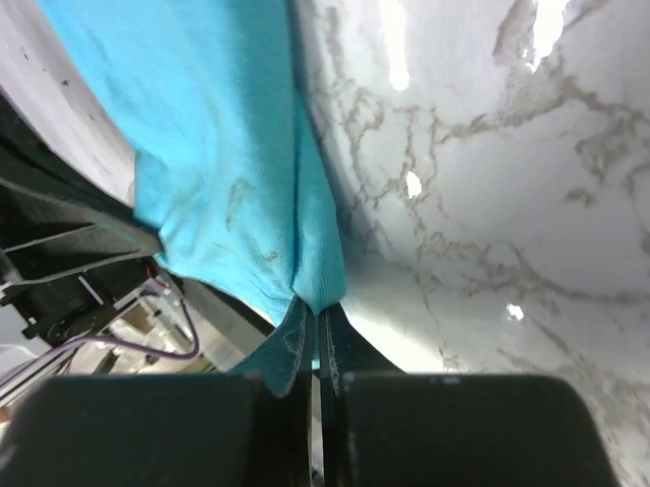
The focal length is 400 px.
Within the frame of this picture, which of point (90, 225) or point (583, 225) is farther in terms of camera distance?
point (90, 225)

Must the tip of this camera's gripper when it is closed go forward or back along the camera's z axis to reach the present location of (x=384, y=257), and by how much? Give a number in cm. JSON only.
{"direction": "back", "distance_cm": 3.2}

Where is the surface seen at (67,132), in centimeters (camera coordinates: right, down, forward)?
(-26.0, -11.4, 39.9)

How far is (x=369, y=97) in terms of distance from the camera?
0.08 m

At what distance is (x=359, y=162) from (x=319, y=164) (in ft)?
0.04

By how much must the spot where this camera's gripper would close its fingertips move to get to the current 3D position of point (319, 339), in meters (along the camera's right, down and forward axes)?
(0.001, 0.004, -0.047)

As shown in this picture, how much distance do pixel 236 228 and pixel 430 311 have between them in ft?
0.24

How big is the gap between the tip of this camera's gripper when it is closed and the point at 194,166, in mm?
75

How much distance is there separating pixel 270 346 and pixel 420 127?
5.8 centimetres

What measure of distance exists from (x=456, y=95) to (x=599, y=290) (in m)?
0.04

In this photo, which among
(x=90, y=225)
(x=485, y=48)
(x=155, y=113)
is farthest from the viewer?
(x=90, y=225)

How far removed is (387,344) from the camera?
0.15m

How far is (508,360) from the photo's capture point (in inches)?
4.12

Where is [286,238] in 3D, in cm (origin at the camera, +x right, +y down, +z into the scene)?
(-1.1, -0.2, 12.2)

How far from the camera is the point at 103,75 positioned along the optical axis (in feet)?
0.53

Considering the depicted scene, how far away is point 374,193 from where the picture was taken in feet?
0.33

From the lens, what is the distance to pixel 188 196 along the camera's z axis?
0.606 feet

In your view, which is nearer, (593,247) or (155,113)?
(593,247)

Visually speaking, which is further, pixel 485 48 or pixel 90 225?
pixel 90 225

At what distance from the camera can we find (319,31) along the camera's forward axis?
0.264 feet

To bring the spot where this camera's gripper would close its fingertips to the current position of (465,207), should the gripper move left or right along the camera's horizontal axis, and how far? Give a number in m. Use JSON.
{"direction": "right", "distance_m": 0.031}

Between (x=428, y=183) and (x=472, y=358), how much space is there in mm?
61

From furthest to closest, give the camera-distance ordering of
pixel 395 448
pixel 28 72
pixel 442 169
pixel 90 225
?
pixel 28 72 → pixel 90 225 → pixel 442 169 → pixel 395 448

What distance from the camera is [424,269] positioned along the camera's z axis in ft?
0.35

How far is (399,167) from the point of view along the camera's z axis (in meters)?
0.09

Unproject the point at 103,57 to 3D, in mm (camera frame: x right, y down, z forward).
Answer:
(-87, -74, 155)

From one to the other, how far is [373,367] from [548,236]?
1.62 inches
